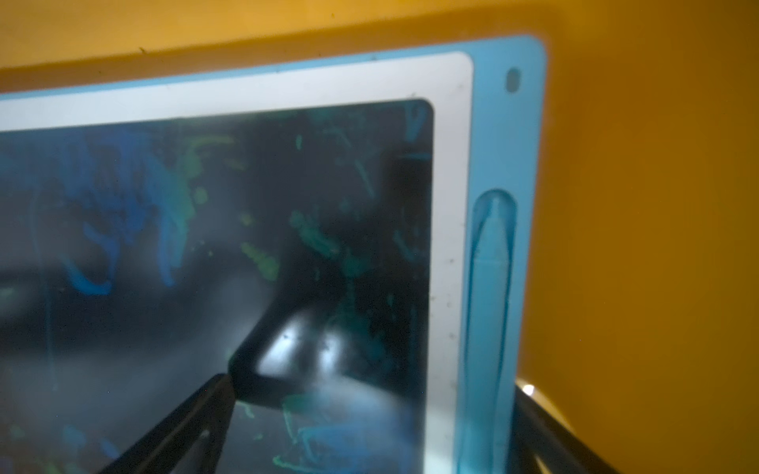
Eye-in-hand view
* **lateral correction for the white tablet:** Left.
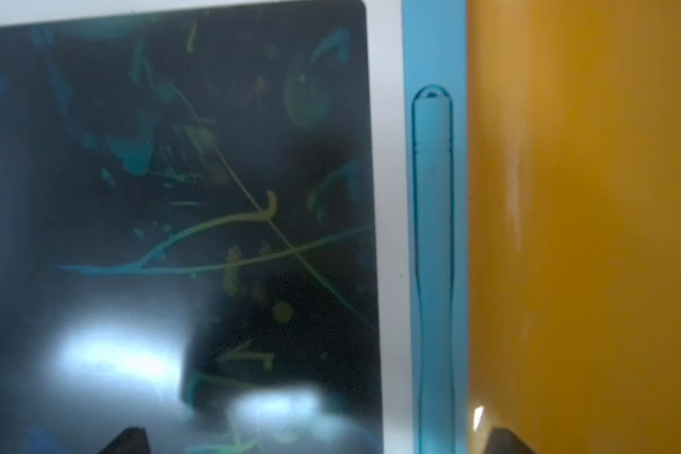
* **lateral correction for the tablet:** Left.
